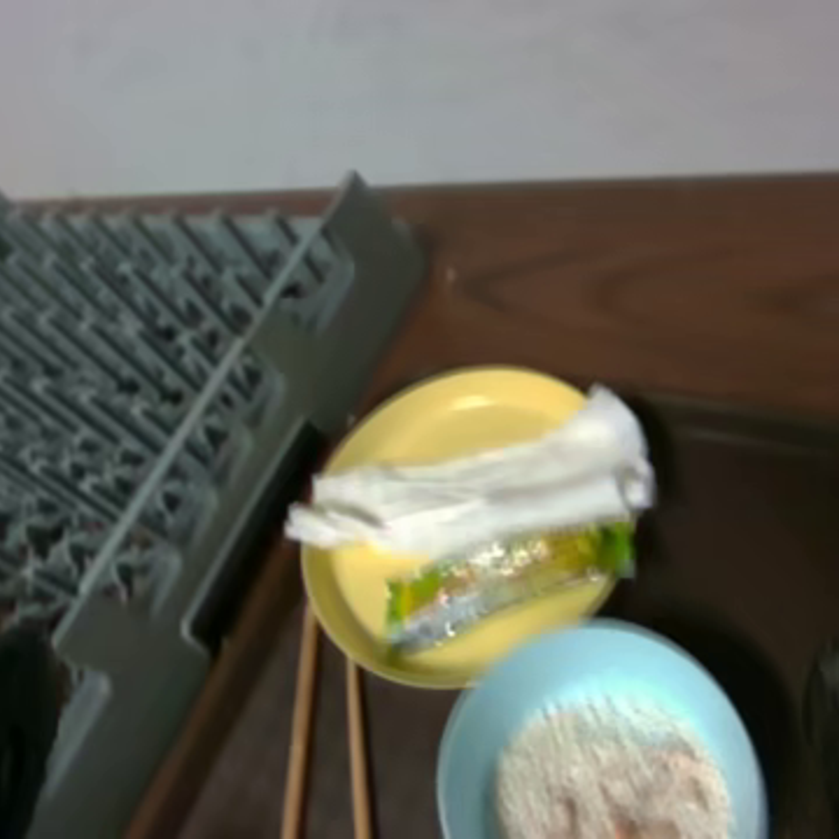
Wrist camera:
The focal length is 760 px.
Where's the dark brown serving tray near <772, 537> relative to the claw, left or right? Right
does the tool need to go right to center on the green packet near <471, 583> Yes
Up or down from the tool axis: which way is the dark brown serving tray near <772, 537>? Down
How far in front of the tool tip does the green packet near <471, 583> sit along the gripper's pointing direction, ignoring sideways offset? 235 millimeters
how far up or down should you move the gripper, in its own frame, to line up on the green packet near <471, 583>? Down: 160 millimeters
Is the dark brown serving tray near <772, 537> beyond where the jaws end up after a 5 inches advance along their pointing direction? Yes
